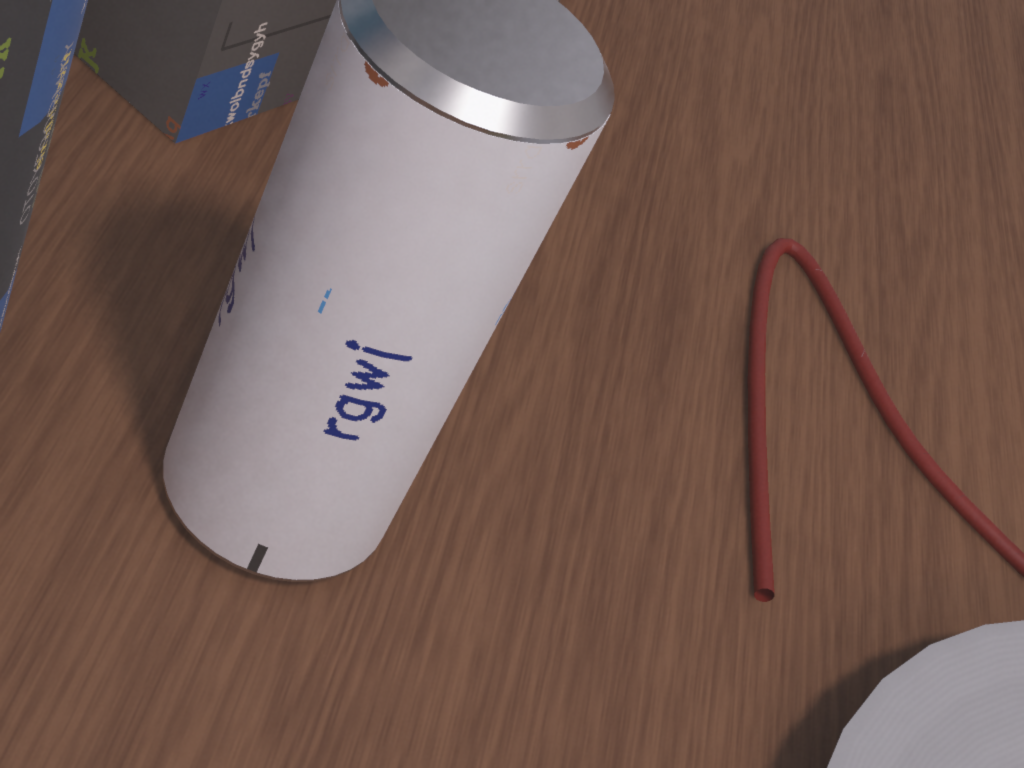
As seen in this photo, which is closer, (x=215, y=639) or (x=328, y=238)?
(x=328, y=238)

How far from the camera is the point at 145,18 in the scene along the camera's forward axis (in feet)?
1.436

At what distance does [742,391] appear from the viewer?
474 mm

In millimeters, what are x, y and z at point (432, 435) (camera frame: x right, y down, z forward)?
(-17, 11, 339)

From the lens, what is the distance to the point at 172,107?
0.444 meters

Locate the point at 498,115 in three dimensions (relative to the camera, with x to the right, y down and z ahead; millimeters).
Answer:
(-2, -45, 273)

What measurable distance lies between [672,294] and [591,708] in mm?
166

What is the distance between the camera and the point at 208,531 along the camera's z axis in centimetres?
34.7

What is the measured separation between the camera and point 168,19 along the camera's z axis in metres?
0.433

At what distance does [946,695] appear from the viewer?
0.389m

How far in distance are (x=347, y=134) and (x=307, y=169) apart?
0.014 m

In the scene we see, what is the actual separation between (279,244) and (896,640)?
210mm

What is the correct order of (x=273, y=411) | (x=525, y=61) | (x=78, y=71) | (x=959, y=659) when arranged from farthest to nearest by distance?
(x=78, y=71), (x=959, y=659), (x=273, y=411), (x=525, y=61)

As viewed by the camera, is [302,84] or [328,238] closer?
[328,238]

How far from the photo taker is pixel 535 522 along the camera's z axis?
402 mm

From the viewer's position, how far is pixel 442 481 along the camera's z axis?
399mm

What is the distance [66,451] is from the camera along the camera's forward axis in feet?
1.179

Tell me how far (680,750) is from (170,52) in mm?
227

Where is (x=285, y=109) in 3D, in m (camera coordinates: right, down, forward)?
(-0.068, -0.082, 0.483)

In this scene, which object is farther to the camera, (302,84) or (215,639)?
(302,84)

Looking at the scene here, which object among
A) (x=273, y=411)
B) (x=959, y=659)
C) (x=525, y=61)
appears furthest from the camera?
(x=959, y=659)

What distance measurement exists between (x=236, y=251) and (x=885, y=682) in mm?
198

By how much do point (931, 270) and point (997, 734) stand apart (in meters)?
0.217
